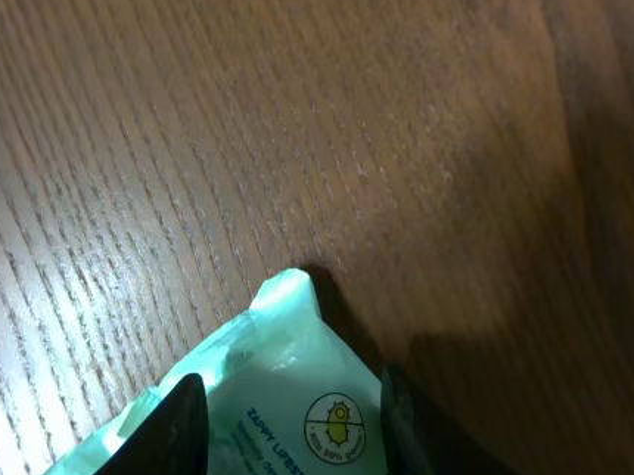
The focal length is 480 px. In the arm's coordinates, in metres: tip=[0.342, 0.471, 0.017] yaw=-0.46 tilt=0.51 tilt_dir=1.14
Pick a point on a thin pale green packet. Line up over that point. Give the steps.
Thin pale green packet: at (294, 390)
Where the gripper would land: (280, 411)
Error right in the image ≈ 0.003 m
Error up in the image ≈ 0.005 m
Image right, in the arm's axes = (cos(yaw), sin(yaw)) = (cos(-0.46), sin(-0.46)) = (0.896, -0.444)
Image up, in the arm's axes = (-sin(yaw), cos(yaw)) = (0.444, 0.896)
Move = error right × image right + error up × image up = 0.003 × (0.896, -0.444) + 0.005 × (0.444, 0.896) = (0.005, 0.003) m
Target = tip + move = (0.342, 0.471) + (0.005, 0.003) = (0.347, 0.474) m
Length of the move = √(0.005² + 0.003²) = 0.006 m
Lined up to begin with (within 0.02 m)? 0.006 < 0.02, so yes
